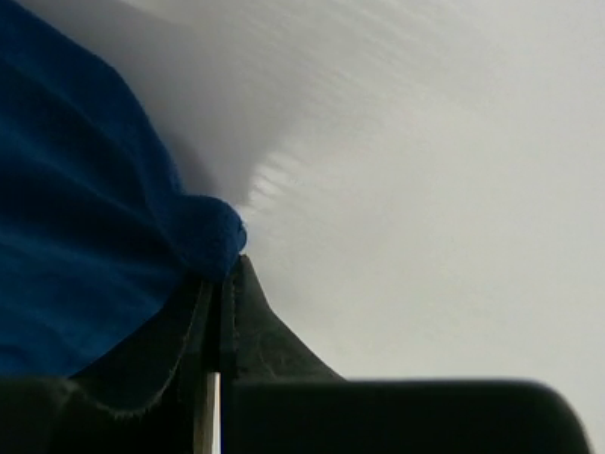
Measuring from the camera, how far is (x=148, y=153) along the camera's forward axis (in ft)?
0.437

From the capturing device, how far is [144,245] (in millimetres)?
145

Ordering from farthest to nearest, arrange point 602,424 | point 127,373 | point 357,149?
point 602,424 → point 357,149 → point 127,373

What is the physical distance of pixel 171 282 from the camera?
147mm

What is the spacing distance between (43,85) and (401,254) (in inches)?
4.18

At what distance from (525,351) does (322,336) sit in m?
0.069

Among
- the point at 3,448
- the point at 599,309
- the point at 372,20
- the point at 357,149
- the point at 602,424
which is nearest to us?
the point at 3,448

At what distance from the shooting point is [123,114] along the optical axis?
129 mm

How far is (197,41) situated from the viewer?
12.8cm

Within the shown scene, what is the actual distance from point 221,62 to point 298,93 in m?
0.019

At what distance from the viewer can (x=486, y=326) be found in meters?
0.199

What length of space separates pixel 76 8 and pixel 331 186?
7.6cm

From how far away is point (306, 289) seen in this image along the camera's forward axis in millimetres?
182

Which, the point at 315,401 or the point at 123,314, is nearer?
the point at 315,401

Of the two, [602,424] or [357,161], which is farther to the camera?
[602,424]

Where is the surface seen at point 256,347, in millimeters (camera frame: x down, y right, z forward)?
(18, -7, 90)

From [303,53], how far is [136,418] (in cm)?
10.6

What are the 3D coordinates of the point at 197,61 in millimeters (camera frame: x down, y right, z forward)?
(-37, -24, 131)

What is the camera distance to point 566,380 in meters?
0.222

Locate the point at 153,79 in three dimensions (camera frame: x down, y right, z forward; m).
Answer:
(-0.034, -0.034, 0.133)

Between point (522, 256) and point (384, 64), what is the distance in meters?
0.077

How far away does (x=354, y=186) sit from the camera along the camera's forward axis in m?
0.159

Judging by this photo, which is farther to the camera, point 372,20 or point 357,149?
point 357,149
